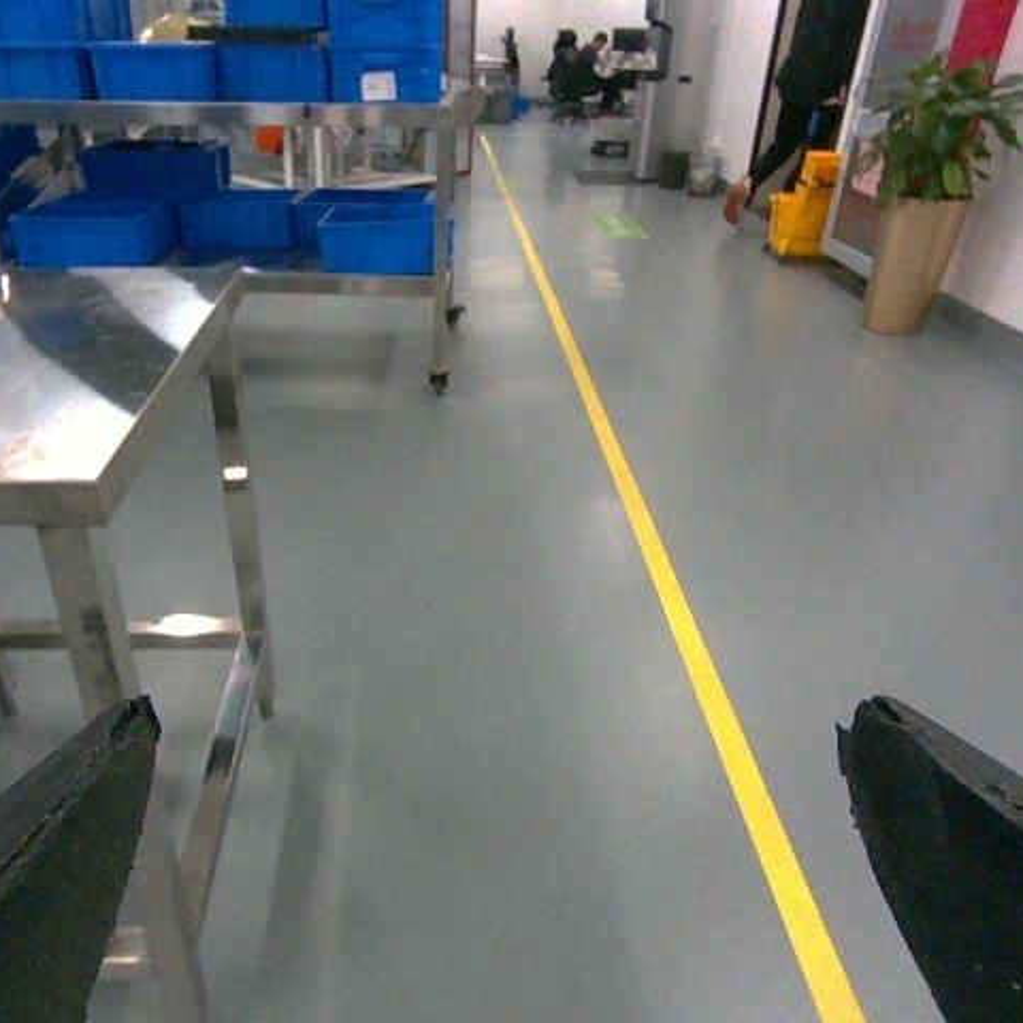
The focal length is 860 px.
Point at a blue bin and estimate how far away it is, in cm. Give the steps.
Position in the image: (177, 73)
Endpoints: (94, 72), (216, 72)
Span in the image = 216 - 94 = 122 px
Actual span: about 34.7 cm
Distance = focal length * actual span / span in the image = 860 * 34.7 / 122 = 244.6 cm
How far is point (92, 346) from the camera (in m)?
0.862
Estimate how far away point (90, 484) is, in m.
0.603
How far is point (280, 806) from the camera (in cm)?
133.6
